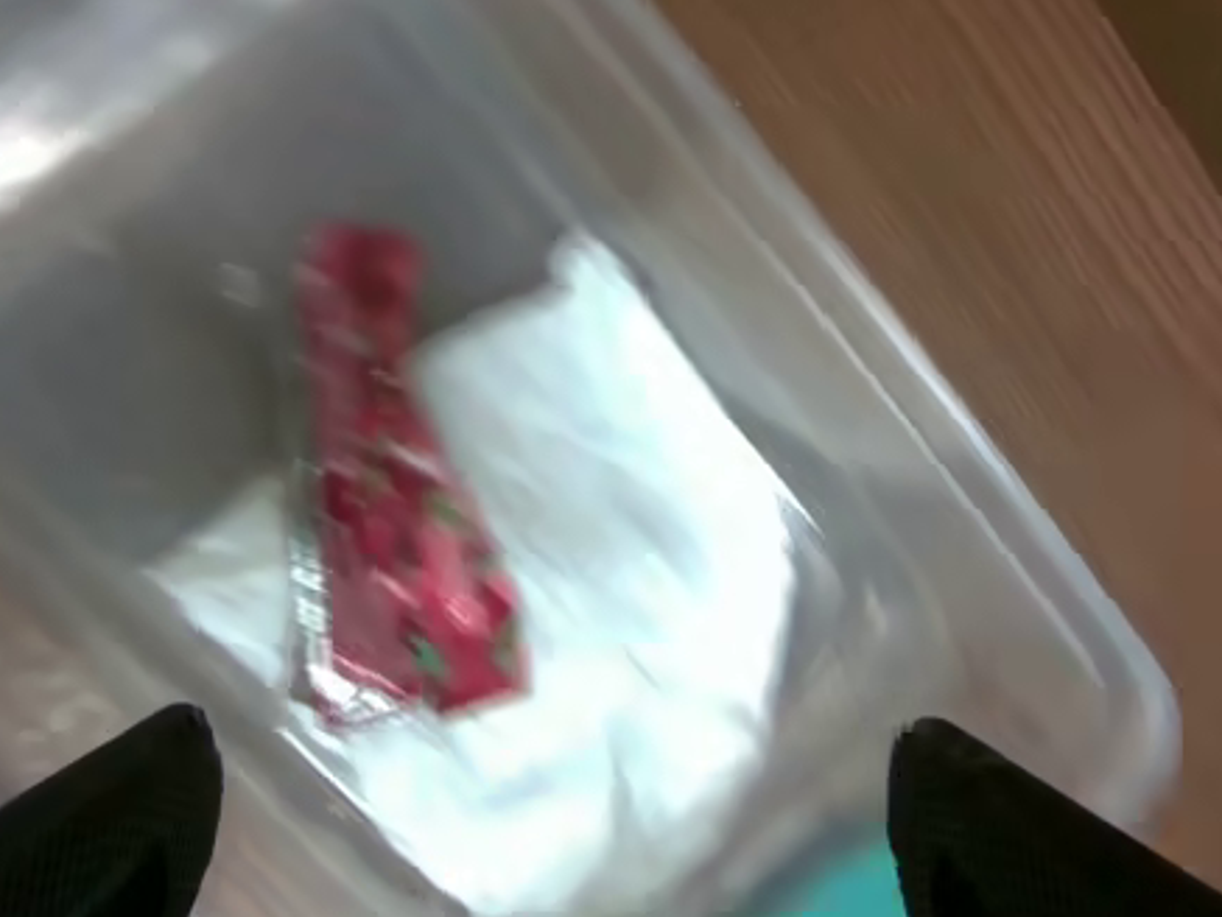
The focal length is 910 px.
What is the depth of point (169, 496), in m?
0.25
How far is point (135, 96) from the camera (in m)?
0.24
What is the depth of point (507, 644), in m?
0.24
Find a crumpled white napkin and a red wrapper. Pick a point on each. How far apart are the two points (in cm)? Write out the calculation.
Crumpled white napkin: at (599, 529), depth ≈ 24.9 cm
Red wrapper: at (395, 501), depth ≈ 23.9 cm
Offset across the image ≈ 5.5 cm
Depth offset = 24.9 - 23.9 = 1.0 cm
Distance = sqrt(offset across the image^2 + depth offset^2) = sqrt(5.5^2 + 1.0^2) = 5.6 cm
